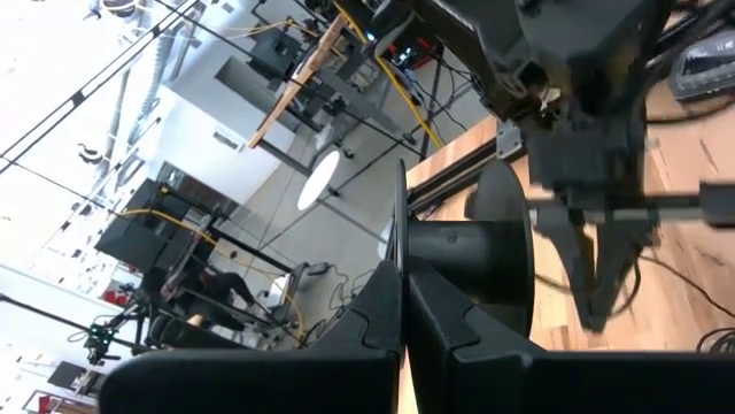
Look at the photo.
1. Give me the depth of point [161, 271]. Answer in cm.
253.7 centimeters
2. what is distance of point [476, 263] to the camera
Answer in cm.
12.6 centimeters
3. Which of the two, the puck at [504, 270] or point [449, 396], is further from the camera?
The puck at [504, 270]
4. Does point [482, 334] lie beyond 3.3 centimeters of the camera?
Yes
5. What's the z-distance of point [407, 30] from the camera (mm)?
910 millimeters
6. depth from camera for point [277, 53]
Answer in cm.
358.1 centimeters
